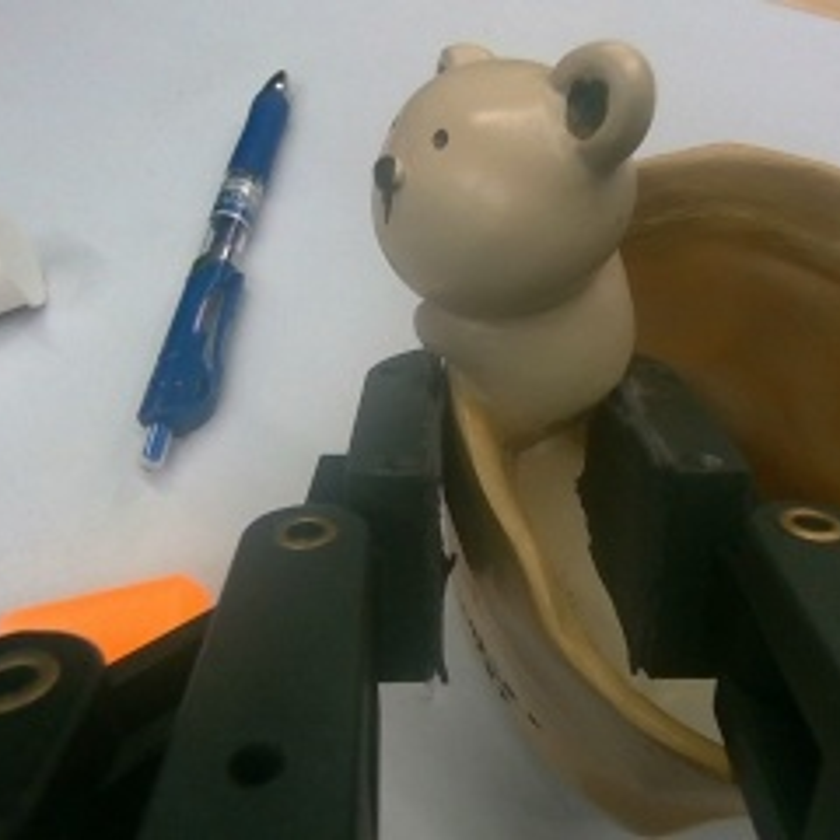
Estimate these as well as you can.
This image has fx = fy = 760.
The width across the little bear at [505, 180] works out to 0.9 inches.
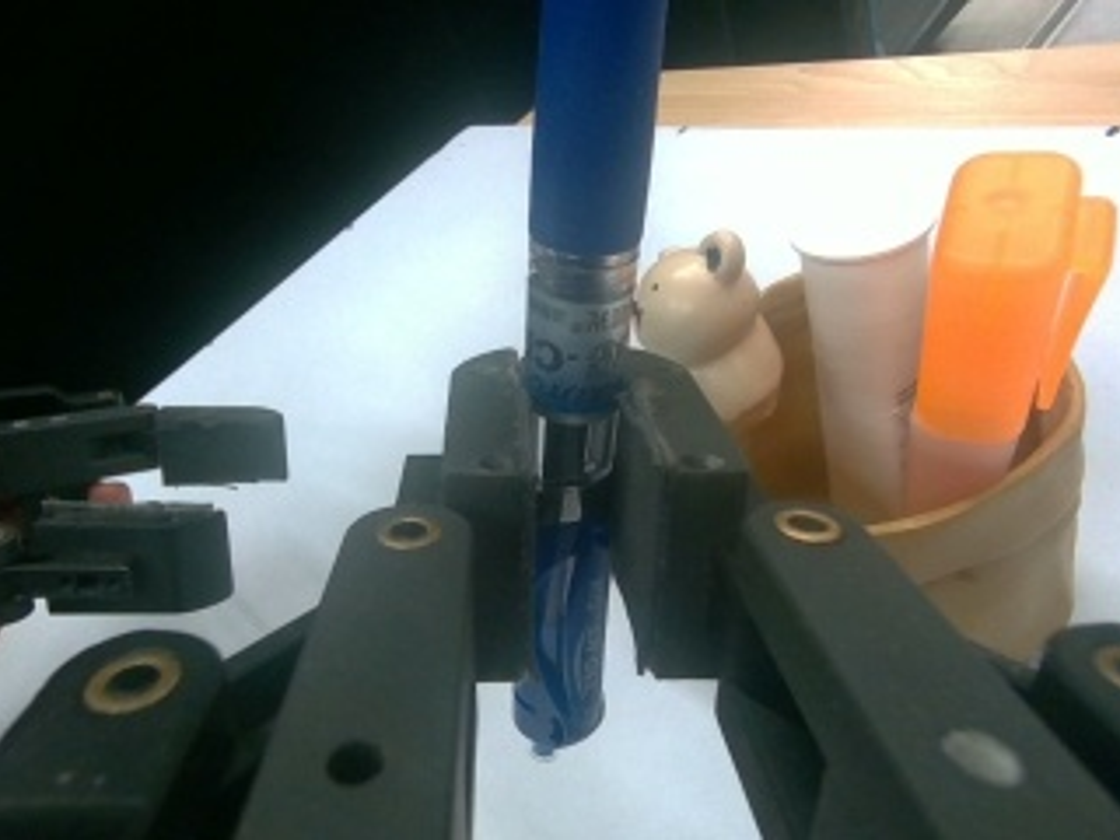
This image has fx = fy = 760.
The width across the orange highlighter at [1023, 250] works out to 0.8 inches.
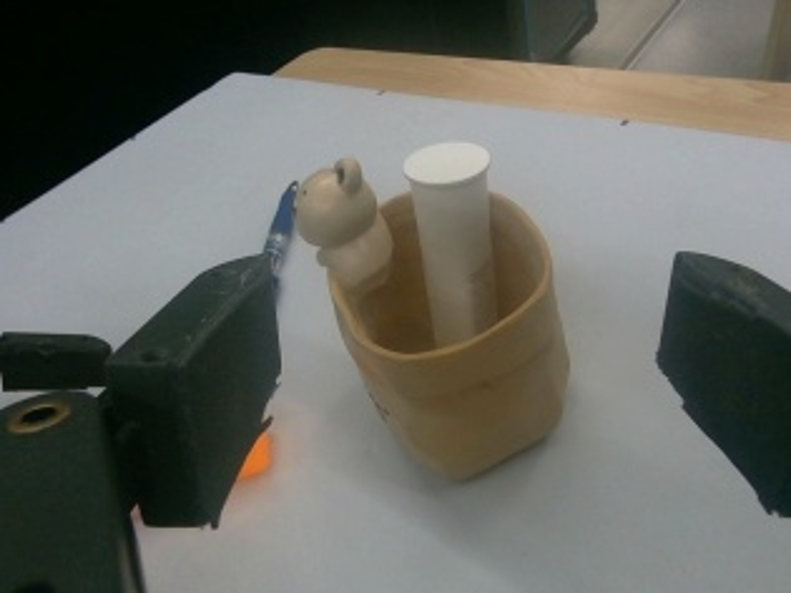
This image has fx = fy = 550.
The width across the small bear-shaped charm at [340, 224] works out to 0.9 inches.
